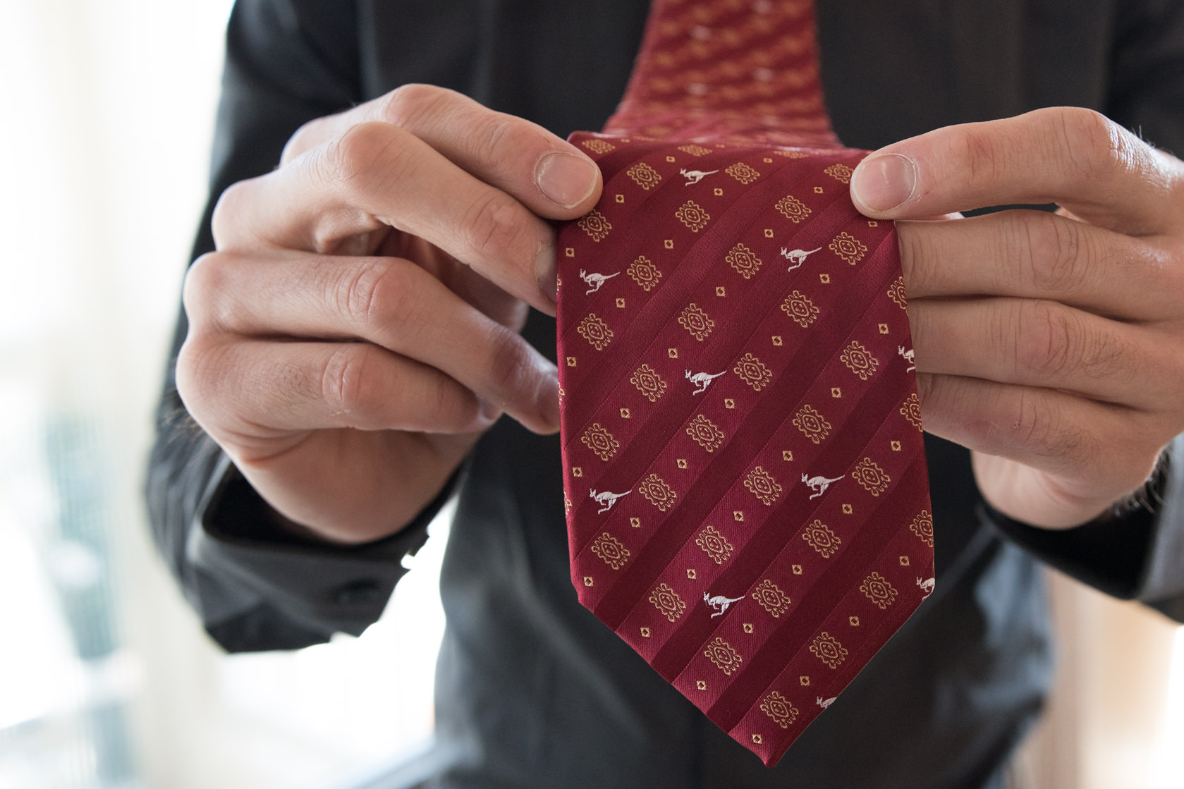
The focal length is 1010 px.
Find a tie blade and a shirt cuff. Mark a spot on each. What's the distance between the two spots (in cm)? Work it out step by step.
Tie blade: at (740, 425), depth ≈ 23.6 cm
Shirt cuff: at (293, 563), depth ≈ 32.7 cm
Gap in the image plane ≈ 15.1 cm
Depth gap = 32.7 - 23.6 = 9.1 cm
Distance = √(gap in the image plane² + depth gap²) = √(15.1² + 9.1²) = 17.6 cm
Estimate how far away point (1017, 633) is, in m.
0.424
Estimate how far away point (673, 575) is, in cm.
23.6
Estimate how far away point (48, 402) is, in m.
0.449
